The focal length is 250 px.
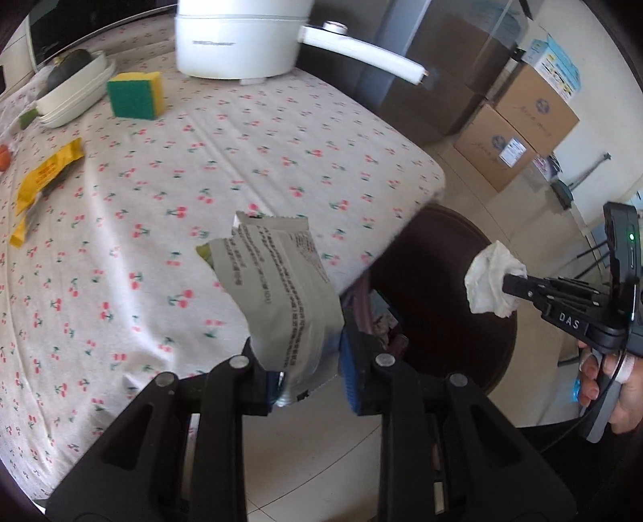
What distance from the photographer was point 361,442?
1.301 ft

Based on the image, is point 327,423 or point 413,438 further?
point 327,423

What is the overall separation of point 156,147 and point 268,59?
21.8 cm

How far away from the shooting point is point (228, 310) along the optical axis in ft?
0.504

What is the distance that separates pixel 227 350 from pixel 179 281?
0.192 feet

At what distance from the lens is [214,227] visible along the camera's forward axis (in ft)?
0.594

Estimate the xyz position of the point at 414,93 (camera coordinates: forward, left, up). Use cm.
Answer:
(45.4, -24.4, 37.4)

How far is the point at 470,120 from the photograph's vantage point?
91.0cm

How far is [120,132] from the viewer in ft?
0.696

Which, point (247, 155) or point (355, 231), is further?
point (247, 155)

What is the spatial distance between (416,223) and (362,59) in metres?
0.274

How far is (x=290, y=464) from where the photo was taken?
1.146 ft

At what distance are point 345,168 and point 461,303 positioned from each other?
30.9 cm

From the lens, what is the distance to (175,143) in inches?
8.60

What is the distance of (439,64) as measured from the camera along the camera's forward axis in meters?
0.388

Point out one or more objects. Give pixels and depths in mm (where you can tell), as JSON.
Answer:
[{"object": "cherry-print cloth", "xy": [241, 160], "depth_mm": 223}, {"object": "crumpled grey-white wrapper", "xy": [277, 288], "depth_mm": 80}, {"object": "white electric pot", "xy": [241, 36]}, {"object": "yellow wrapper", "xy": [44, 180]}, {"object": "bin", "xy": [450, 257], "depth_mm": 355}, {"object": "tissue", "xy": [490, 280], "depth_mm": 183}]

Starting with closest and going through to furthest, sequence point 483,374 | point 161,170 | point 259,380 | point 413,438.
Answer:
point 413,438
point 259,380
point 161,170
point 483,374

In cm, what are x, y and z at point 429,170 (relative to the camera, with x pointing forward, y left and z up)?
(29.0, -15.8, 11.1)
